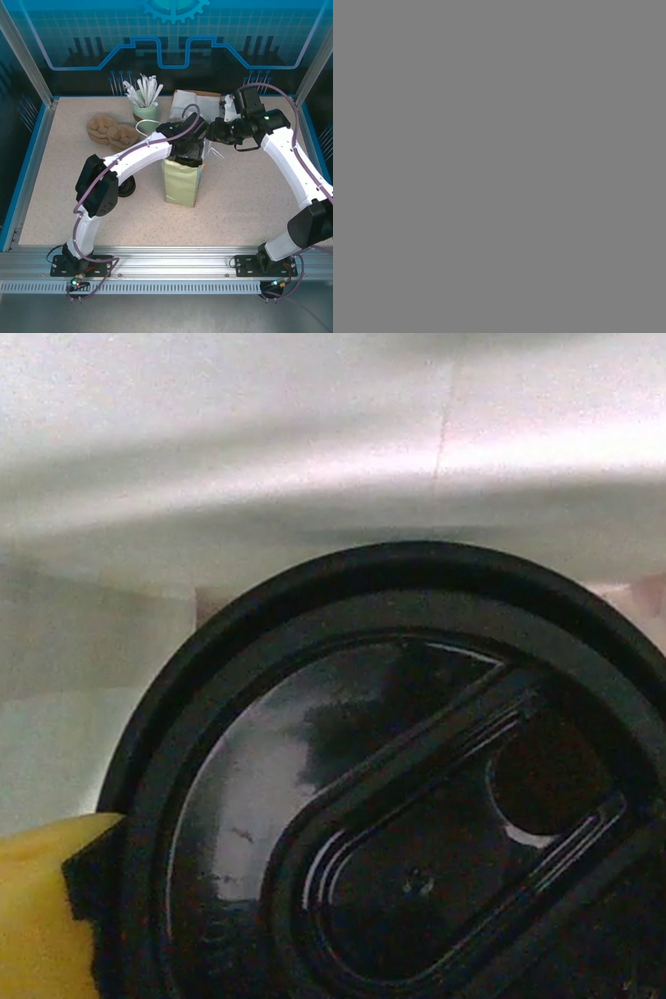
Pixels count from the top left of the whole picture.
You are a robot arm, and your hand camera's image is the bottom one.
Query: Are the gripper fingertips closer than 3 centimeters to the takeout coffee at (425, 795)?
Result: yes
